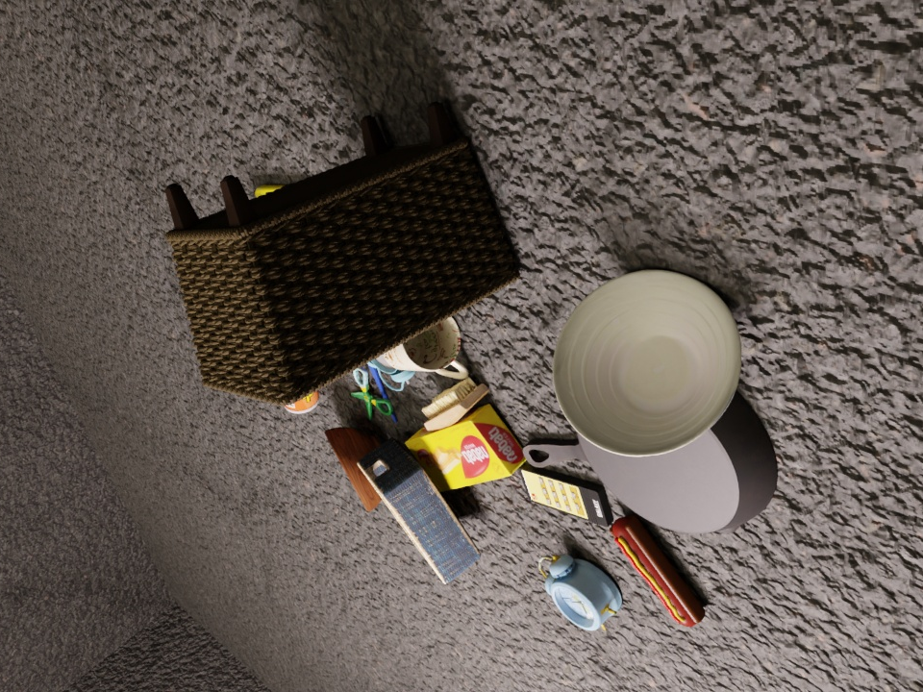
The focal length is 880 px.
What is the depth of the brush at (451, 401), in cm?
116.4
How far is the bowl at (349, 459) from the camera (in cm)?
142.0
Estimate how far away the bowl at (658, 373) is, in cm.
82.5
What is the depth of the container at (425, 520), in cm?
131.2
